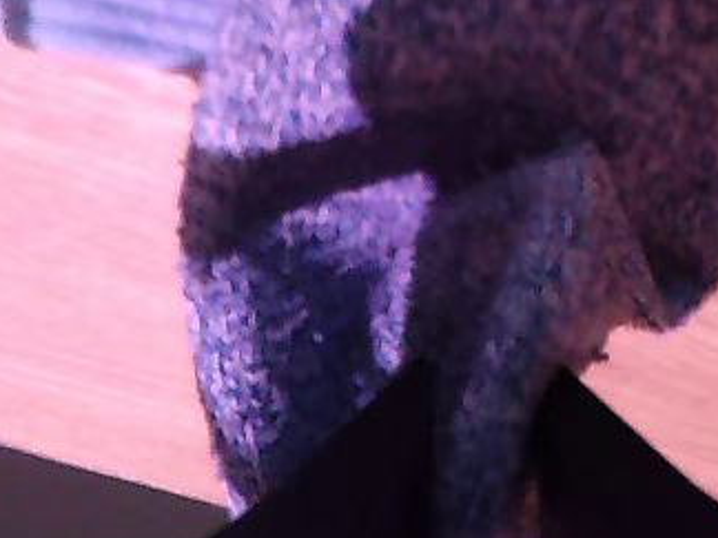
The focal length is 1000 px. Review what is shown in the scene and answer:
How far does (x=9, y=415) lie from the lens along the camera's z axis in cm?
20.6

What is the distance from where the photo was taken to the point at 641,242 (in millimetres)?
146

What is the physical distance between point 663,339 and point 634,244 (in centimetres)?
3.6

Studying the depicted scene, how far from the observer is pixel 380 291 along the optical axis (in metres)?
0.150

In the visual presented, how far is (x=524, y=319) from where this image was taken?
12.2 centimetres

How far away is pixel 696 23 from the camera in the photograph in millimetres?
131

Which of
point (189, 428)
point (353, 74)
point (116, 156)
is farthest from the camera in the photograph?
point (189, 428)

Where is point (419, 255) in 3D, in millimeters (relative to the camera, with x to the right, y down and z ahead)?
(9, -2, 148)

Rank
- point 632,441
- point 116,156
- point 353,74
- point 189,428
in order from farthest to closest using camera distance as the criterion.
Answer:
point 189,428 > point 116,156 > point 353,74 > point 632,441

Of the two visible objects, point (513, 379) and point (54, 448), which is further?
point (54, 448)

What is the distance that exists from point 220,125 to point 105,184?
0.110ft

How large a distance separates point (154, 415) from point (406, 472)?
106 millimetres

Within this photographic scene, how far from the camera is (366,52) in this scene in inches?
5.55

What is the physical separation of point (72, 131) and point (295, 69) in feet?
0.149

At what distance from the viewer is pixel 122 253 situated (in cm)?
18.1

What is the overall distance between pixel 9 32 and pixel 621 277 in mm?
100

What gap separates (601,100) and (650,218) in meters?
0.020

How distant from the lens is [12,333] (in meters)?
0.195

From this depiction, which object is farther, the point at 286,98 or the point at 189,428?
the point at 189,428

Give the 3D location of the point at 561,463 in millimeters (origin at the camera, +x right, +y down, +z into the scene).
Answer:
(21, 21, 107)

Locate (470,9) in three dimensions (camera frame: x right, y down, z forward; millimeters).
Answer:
(15, -36, 136)

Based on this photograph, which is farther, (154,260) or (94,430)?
(94,430)

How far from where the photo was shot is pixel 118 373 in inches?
7.72
